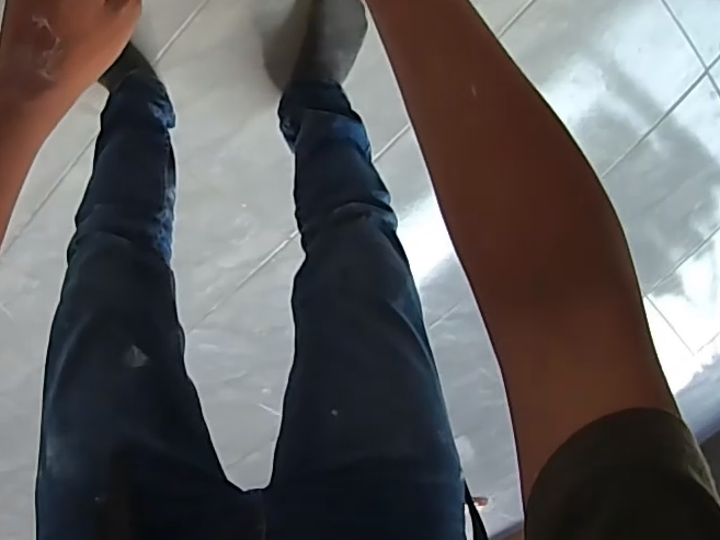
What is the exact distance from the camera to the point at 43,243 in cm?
117.3

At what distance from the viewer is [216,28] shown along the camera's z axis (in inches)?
38.21

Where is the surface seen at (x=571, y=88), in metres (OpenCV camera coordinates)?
(0.402, -0.313, 1.171)

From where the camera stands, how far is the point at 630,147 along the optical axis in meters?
1.291

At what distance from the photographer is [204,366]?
4.762ft

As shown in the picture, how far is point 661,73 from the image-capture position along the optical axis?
117.1 cm

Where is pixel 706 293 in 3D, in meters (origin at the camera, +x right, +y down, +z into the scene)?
(1.439, 0.142, 2.509)

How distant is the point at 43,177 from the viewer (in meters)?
1.083

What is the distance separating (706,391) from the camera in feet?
6.216

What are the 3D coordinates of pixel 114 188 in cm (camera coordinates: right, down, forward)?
(-28.3, -9.3, 74.0)

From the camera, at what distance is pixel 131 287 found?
619 mm

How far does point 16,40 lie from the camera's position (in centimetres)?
31.5
